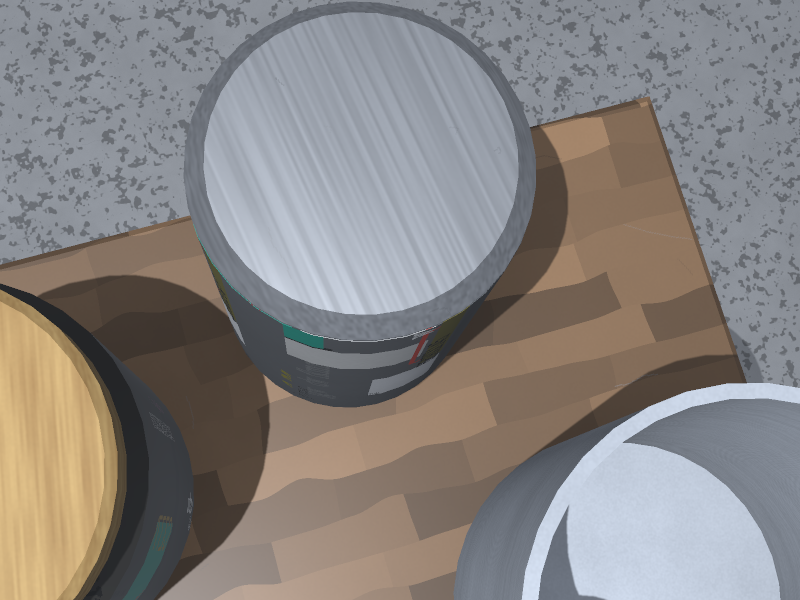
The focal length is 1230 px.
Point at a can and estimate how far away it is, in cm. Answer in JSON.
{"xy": [357, 195], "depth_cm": 22.5}
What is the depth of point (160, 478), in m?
0.257
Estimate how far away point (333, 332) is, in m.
0.224
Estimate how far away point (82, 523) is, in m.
0.217
